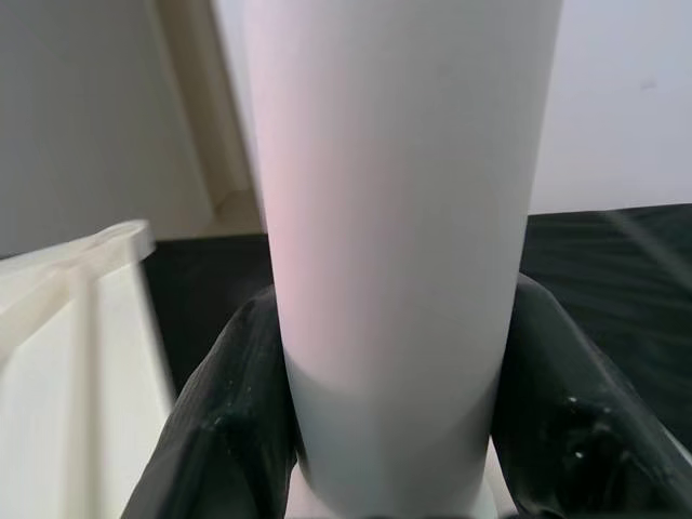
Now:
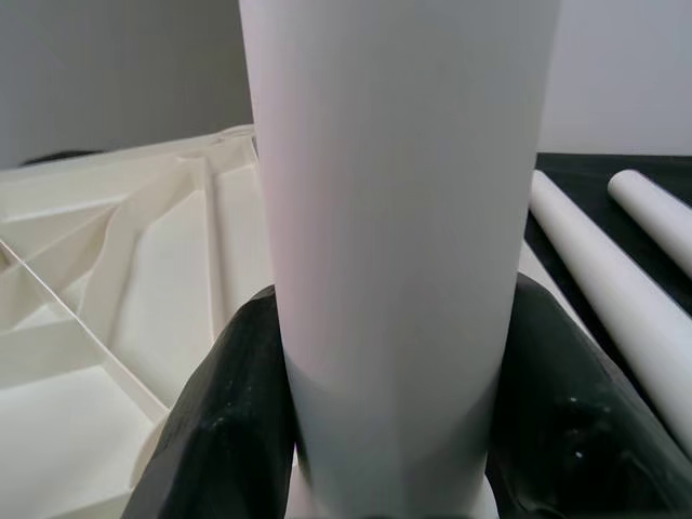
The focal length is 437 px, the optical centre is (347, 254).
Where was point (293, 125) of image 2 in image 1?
moved
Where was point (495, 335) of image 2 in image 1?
on the gripper
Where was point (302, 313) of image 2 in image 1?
moved
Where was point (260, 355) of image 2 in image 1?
on the gripper
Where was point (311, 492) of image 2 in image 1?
moved
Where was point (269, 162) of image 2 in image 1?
moved
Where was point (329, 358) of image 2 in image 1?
moved
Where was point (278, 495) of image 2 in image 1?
on the gripper
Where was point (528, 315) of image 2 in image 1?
on the gripper
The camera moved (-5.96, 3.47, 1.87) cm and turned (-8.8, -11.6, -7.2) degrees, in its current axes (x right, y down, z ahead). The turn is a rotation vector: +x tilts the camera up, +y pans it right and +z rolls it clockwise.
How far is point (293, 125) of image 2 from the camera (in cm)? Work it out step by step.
Same point in image 1: it moved, so can't triangulate
Depth ≈ 5.5 cm
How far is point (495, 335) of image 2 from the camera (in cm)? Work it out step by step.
Same point in image 1: it moves with the camera, so can't triangulate
Depth ≈ 6.2 cm
